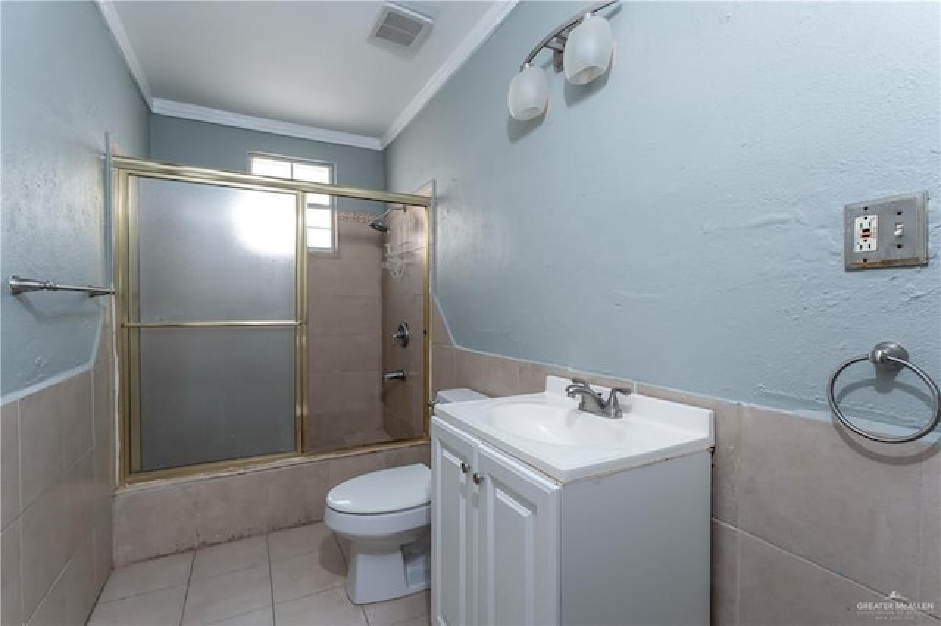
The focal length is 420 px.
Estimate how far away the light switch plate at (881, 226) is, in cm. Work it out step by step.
Edge pixels: (843, 231), (928, 231)
True span ≈ 15.4 cm
Span in the image = 928 − 843 = 85 px
Depth = focal length × true span / span in the image = 420 × 15.4 / 85 = 76.1 cm
